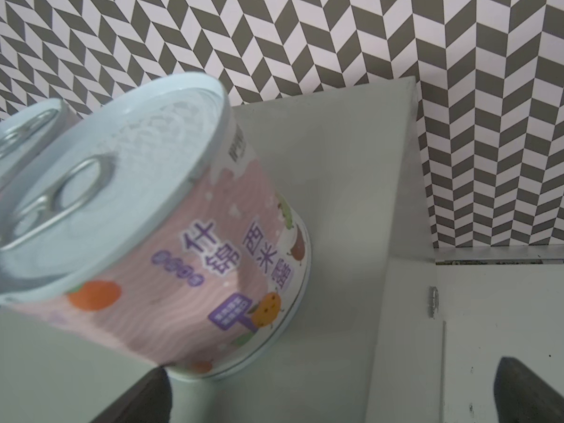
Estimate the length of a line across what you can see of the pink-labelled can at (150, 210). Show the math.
Actual size ≈ 9.3 cm
Edge pixels: (32, 163), (308, 273)
Size in the image = √((308 − 32)² + (273 − 163)²) = 297 px
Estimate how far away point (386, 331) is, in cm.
10.5
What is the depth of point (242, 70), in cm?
34.5
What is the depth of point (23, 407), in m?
0.121
